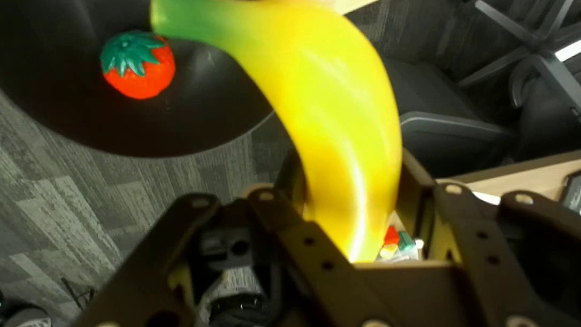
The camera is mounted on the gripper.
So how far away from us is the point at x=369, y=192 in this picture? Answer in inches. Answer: 5.4 inches
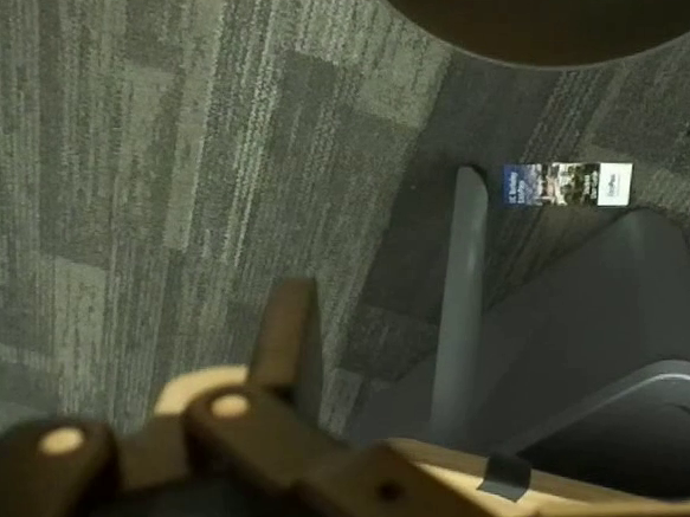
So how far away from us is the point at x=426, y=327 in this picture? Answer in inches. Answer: 59.7 inches
